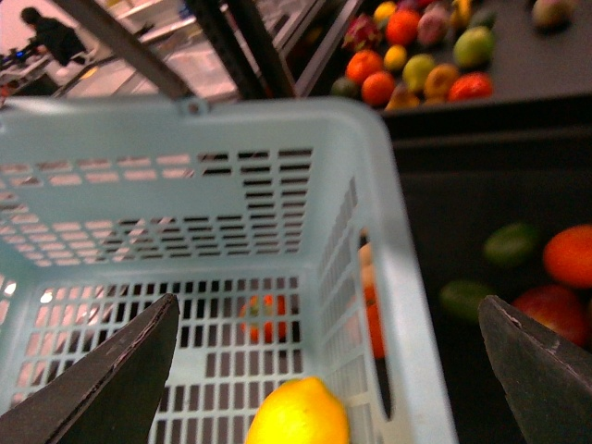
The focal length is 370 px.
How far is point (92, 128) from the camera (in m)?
0.249
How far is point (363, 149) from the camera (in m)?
0.234
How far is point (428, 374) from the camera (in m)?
0.164
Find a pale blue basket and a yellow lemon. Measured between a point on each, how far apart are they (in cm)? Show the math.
Pale blue basket: at (232, 185), depth: about 29.5 cm
Yellow lemon: at (298, 411), depth: about 26.1 cm
Gap in the image plane: about 17.2 cm
Depth gap = 29.5 - 26.1 = 3.4 cm
Distance = sqrt(gap in the image plane^2 + depth gap^2) = sqrt(17.2^2 + 3.4^2) = 17.5 cm
